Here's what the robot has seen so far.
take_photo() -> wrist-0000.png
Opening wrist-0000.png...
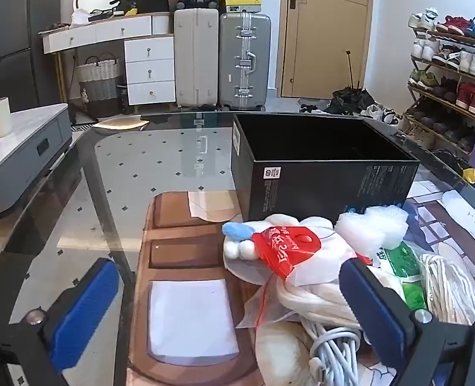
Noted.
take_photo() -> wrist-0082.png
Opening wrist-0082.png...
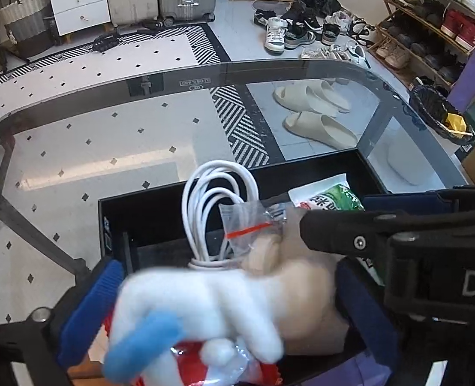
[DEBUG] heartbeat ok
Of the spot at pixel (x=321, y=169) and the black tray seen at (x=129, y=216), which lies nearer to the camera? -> The black tray seen at (x=129, y=216)
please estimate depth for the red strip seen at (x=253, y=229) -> 126 millimetres
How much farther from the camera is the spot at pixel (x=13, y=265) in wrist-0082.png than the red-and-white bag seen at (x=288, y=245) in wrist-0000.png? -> 390 millimetres
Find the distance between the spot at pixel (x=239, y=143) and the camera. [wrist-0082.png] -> 848 millimetres
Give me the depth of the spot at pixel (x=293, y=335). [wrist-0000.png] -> 155 millimetres
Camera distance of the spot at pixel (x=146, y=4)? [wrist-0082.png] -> 1181 millimetres
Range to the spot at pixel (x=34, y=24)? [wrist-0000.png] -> 1176 millimetres
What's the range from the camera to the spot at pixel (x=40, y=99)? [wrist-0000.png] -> 1475 millimetres
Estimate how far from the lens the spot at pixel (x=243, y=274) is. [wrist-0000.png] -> 192 millimetres
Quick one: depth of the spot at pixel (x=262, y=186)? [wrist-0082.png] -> 168 millimetres
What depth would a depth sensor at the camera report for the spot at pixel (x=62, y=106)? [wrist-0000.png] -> 877 millimetres
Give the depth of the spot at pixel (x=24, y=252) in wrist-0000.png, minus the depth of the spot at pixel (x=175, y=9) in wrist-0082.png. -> -1044 millimetres
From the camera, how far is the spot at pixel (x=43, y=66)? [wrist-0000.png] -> 1405 millimetres
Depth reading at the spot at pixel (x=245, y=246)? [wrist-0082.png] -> 116 millimetres
